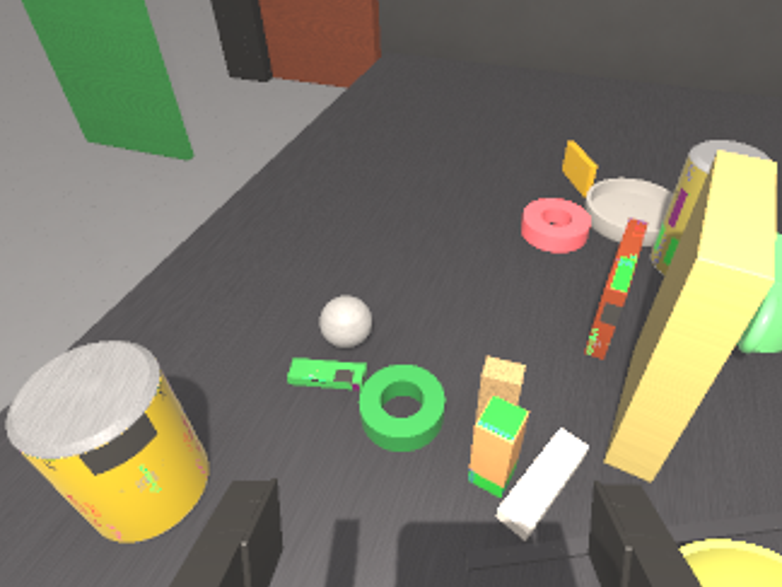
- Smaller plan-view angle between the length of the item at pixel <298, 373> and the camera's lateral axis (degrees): 8
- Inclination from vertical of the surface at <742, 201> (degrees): 90
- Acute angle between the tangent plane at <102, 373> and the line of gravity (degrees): 90
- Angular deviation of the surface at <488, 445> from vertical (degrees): 1
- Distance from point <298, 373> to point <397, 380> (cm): 8
